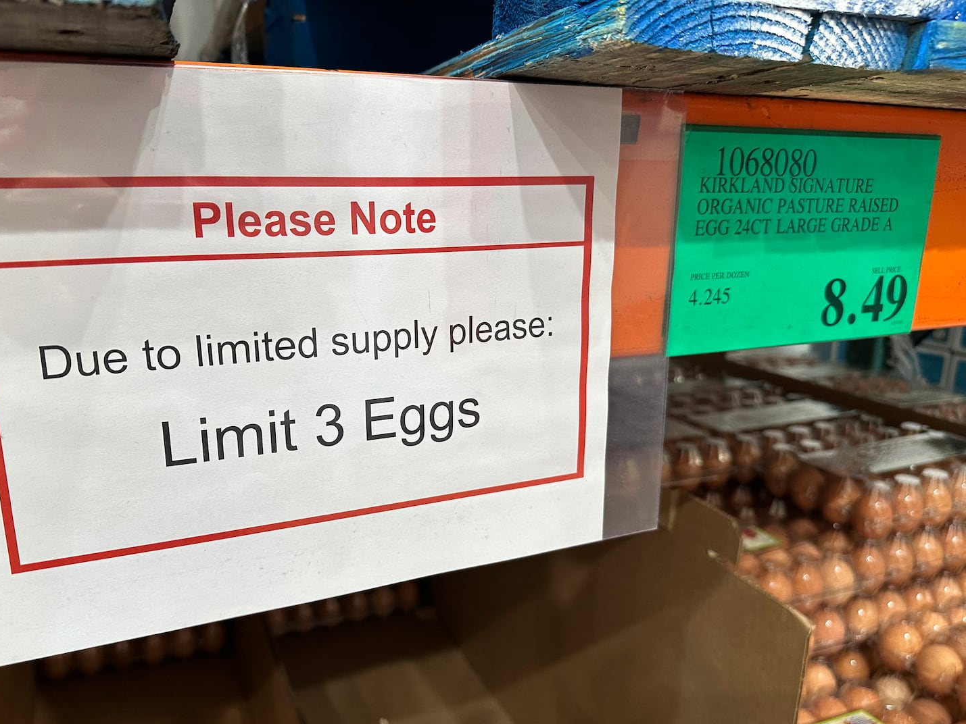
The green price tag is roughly 4.2 inches across.
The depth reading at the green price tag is 17.5 inches.
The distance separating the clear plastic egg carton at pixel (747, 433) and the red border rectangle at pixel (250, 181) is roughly 19.5 inches.
